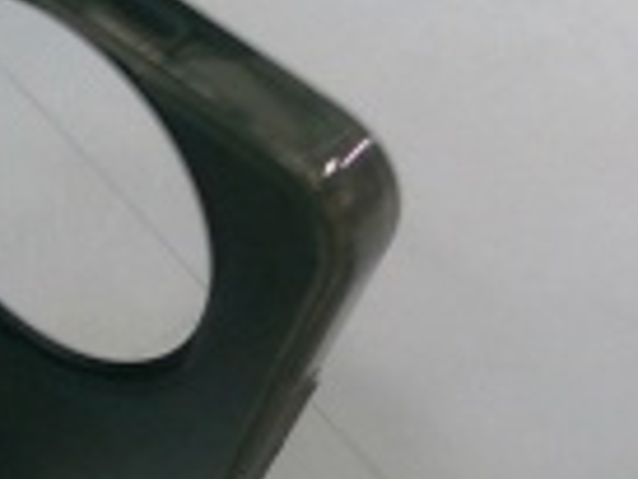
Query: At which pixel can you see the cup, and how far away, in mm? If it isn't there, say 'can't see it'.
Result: can't see it
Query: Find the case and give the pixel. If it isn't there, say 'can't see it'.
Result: (109,476)
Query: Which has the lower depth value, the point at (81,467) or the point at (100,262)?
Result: point at (81,467)
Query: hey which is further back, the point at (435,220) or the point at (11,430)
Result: point at (435,220)
